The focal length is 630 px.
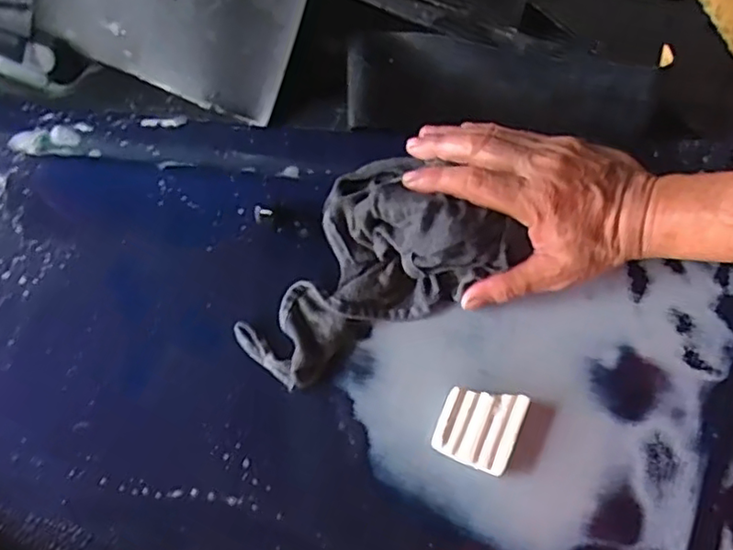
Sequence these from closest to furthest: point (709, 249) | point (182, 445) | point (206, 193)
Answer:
point (709, 249) → point (182, 445) → point (206, 193)

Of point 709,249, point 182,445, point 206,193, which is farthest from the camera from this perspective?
point 206,193

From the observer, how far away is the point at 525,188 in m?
0.403

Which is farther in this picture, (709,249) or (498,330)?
(498,330)

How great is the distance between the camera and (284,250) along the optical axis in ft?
1.524

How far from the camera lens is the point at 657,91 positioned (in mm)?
467

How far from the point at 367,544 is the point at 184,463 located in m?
0.137

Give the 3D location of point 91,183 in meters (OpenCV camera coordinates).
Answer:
(-0.216, -0.072, 0.491)

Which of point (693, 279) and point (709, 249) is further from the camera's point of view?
point (693, 279)

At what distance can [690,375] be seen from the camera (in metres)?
0.435

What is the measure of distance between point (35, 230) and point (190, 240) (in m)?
0.126

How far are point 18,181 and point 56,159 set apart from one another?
34 mm

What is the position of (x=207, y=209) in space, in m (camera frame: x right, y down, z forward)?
(-0.122, -0.050, 0.479)

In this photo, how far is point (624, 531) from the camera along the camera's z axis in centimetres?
41.3

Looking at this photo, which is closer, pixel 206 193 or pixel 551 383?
pixel 551 383

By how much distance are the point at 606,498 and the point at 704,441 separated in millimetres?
80

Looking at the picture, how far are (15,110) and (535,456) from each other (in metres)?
0.489

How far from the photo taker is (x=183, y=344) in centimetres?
45.2

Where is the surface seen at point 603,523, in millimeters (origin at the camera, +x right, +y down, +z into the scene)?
(156, 164, 413)

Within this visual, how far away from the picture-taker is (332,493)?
1.382 feet

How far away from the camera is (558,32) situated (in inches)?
19.20

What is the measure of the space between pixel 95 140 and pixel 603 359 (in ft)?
1.387

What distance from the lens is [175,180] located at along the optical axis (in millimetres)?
484
